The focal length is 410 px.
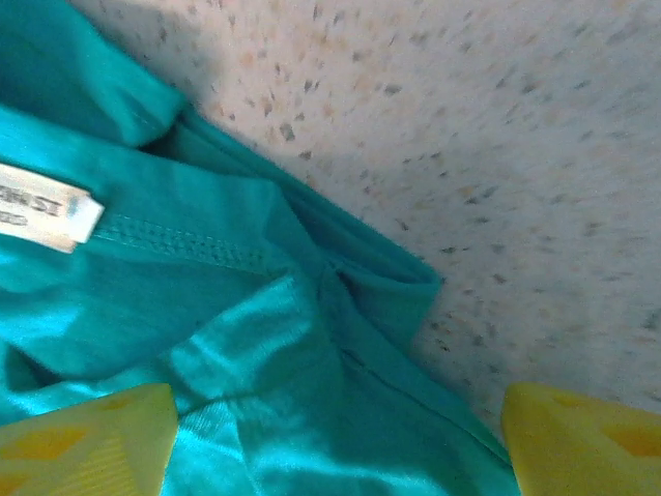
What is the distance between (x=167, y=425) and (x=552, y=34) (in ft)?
0.399

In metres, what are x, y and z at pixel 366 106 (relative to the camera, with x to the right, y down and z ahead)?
(0.009, -0.035, 0.100)

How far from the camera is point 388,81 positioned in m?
0.098

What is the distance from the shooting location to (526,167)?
9.3 cm

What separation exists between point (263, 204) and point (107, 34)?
0.070 meters

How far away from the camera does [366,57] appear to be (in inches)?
3.87

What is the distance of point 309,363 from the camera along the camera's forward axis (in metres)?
0.091

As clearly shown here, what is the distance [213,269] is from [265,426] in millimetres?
38

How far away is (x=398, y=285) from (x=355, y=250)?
0.045 ft

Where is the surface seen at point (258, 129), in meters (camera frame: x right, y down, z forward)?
(-0.019, -0.031, 0.107)

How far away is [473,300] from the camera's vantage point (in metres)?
0.100

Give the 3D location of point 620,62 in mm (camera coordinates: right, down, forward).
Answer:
(62, -40, 86)

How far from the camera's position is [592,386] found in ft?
0.314

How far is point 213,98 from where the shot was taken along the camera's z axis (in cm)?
10.9

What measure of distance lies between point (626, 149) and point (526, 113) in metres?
0.022

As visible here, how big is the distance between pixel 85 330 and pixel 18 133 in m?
0.048

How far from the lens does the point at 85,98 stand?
0.105 m

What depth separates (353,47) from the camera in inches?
3.88
